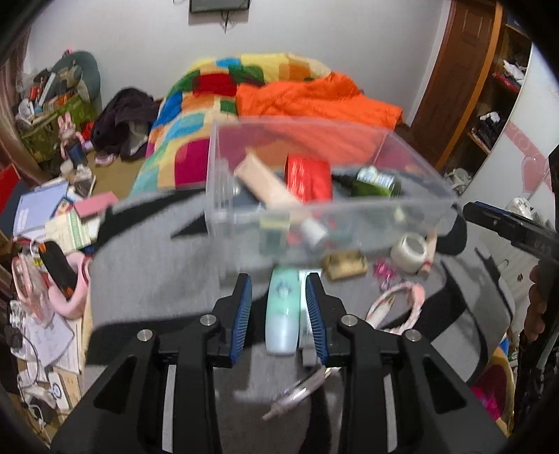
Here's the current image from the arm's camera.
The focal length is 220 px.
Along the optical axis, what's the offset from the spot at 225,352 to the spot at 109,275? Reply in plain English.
Depth difference is 93 mm.

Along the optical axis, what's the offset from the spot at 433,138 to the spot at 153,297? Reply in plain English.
Depth difference is -1523 mm.

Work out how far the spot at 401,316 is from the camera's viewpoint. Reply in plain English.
It's roughly 161 mm from the lens.

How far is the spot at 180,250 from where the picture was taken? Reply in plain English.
Maybe 180 mm.

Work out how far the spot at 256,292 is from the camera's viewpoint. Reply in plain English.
Roughly 171 mm.

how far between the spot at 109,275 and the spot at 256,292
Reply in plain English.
Somewhere around 148 mm.

